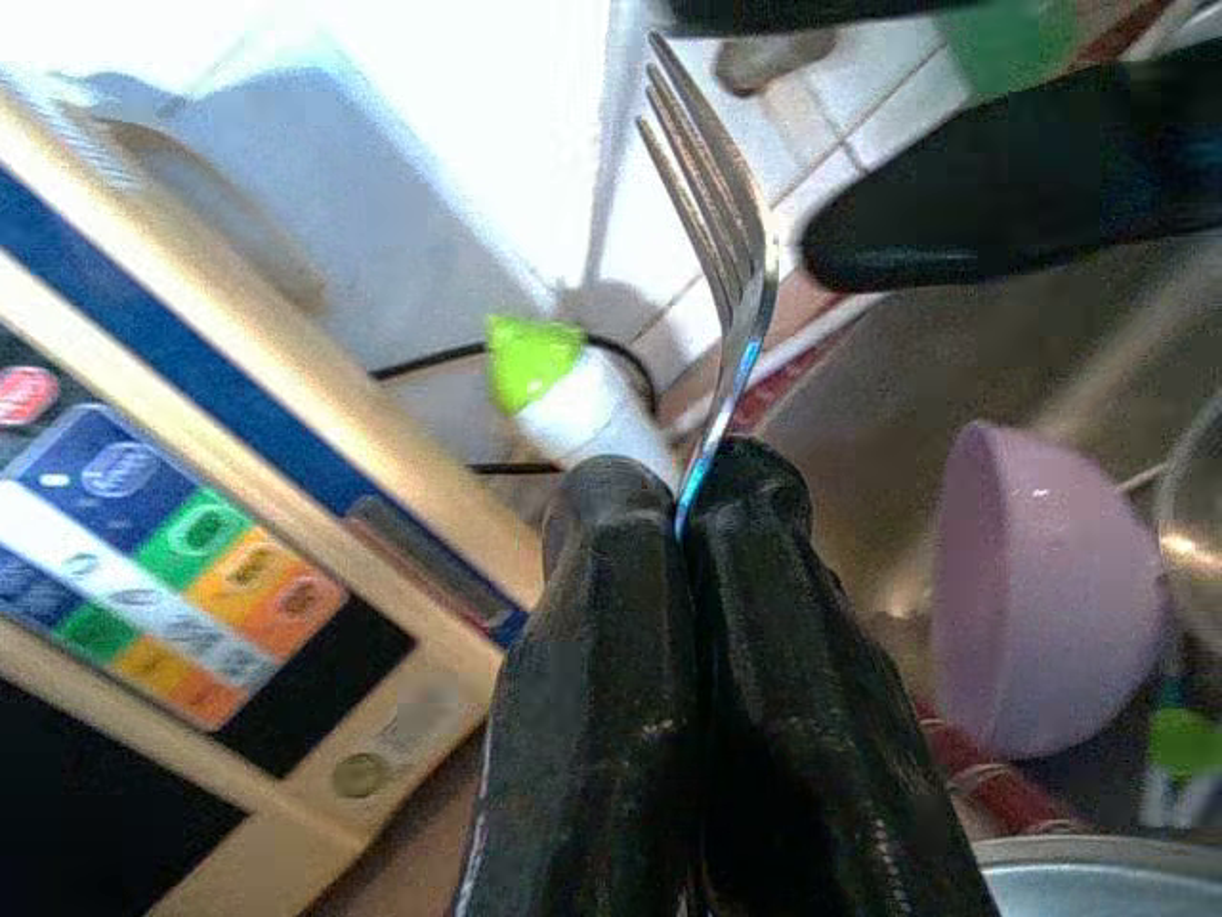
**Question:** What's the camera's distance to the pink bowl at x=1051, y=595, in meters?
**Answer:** Close to 0.265 m.

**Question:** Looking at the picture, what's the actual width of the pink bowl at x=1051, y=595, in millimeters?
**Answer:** Looks like 102 mm.

